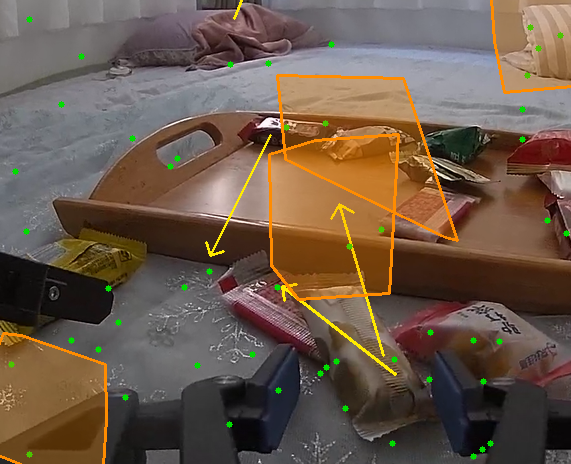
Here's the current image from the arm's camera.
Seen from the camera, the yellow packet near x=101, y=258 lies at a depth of 24.0 cm.
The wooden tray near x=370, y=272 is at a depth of 22.5 cm.
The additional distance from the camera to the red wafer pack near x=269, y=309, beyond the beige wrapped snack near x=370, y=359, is 6.8 cm.
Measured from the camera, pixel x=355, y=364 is 13.8 cm away.
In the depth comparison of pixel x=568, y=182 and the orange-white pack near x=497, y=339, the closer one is the orange-white pack near x=497, y=339.
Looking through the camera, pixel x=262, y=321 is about 20.0 cm away.
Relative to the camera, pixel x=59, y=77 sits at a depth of 125.4 cm.
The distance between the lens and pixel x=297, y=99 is 70.2 cm.
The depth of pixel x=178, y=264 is 26.2 cm.
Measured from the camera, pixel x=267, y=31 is 148.5 cm away.
